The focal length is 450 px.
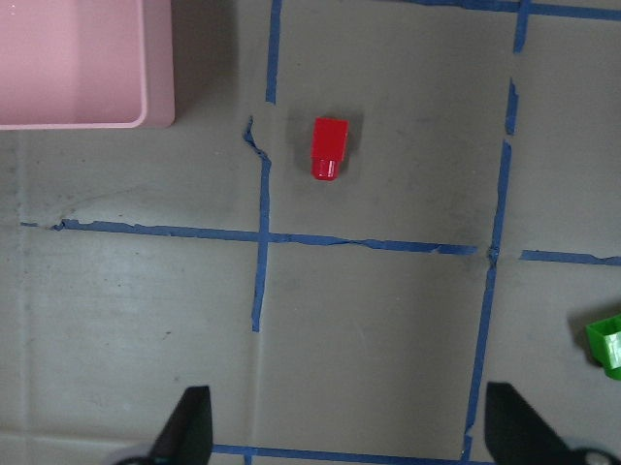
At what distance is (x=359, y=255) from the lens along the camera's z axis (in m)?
0.47

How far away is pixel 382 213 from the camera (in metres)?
0.46

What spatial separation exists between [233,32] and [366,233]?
23.7cm

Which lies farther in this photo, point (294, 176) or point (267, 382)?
point (267, 382)

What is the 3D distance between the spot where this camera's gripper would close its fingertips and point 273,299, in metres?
0.32

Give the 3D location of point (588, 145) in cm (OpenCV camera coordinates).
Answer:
(27.6, -8.7, 44.9)

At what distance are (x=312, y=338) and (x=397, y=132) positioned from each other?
0.759 ft

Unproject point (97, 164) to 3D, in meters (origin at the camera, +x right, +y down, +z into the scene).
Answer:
(-0.217, -0.069, 0.456)

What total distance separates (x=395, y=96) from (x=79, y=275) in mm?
373

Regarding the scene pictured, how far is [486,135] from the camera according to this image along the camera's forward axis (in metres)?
0.45

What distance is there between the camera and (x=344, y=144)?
42.1 cm

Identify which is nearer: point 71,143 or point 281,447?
point 71,143

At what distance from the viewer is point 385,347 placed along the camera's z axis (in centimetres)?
48.2

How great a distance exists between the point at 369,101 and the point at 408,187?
0.09 meters

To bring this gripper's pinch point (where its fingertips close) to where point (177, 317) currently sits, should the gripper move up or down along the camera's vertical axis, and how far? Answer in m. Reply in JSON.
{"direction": "down", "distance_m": 0.032}

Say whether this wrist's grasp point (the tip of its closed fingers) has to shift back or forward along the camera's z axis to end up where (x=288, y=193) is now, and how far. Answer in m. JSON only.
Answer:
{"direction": "forward", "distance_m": 0.298}

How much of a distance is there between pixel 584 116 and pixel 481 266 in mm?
179

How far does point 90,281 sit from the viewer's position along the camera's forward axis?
47.4cm

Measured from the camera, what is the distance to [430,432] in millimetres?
496

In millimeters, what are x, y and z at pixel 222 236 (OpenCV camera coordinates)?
(-93, 4, 466)

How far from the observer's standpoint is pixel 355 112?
1.463 ft

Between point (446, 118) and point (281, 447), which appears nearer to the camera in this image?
point (446, 118)

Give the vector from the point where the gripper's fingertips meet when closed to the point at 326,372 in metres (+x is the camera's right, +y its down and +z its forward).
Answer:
(0.003, 0.093, 0.326)

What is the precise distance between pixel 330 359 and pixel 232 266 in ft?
0.47

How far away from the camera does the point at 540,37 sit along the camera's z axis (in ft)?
1.43
